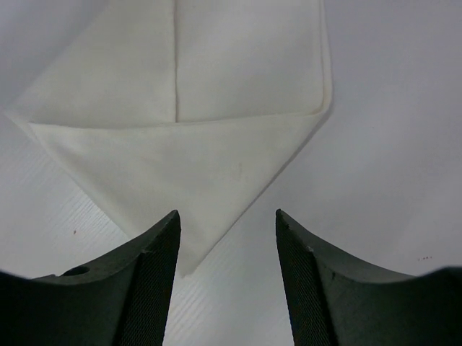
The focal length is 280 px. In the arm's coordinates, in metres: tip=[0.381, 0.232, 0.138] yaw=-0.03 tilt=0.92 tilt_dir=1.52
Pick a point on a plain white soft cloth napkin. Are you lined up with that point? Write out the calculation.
Plain white soft cloth napkin: at (178, 104)
Going straight down, the gripper lands at: (224, 202)
Offset right in the picture: about -0.044 m
Offset up in the picture: about 0.097 m
Picture right, in the arm's axes = (cos(yaw), sin(yaw)) = (cos(-0.03), sin(-0.03)) = (1.000, -0.030)
Picture up, in the arm's axes = (-sin(yaw), cos(yaw)) = (0.030, 1.000)
Move = offset right * picture right + offset up * picture up = -0.044 * (1.000, -0.030) + 0.097 * (0.030, 1.000) = (-0.041, 0.098) m
Target = tip + move = (0.381, 0.232) + (-0.041, 0.098) = (0.340, 0.330) m
Distance to move = sqrt((-0.041)^2 + 0.098^2) = 0.106 m
Lined up (within 0.02 m)? 0.106 >= 0.02, so no
